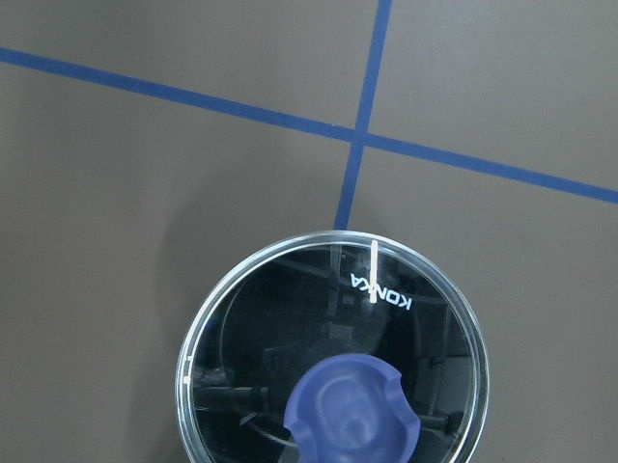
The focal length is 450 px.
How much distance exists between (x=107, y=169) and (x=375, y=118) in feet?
0.657

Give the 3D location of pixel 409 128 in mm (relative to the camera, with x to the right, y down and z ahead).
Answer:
(77, -80, 341)

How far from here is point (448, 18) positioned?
34.2cm

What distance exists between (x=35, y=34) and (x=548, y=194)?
40.1cm

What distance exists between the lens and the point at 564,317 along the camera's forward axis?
0.355 meters

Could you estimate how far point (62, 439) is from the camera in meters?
0.323

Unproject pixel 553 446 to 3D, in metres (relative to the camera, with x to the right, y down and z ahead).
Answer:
(0.196, 0.171, 0.357)

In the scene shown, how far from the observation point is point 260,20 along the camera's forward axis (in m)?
0.331

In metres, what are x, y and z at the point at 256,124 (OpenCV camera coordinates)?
(-0.039, -0.080, 0.332)

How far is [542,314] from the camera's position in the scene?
35.4cm

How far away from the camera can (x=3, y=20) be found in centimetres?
31.5

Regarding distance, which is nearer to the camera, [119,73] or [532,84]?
[119,73]

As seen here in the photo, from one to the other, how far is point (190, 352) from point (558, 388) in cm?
29.2

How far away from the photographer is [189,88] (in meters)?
0.327

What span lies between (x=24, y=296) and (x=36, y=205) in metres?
0.066

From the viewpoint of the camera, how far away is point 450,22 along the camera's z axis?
0.342 m

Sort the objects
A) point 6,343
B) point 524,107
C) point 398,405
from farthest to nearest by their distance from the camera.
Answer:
point 524,107, point 6,343, point 398,405

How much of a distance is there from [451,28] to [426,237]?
162mm

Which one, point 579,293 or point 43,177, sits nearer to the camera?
point 43,177

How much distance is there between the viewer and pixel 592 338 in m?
0.358

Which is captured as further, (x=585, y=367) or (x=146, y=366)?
(x=585, y=367)

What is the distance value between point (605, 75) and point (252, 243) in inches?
12.16

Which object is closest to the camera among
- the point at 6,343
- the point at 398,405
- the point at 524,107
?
the point at 398,405
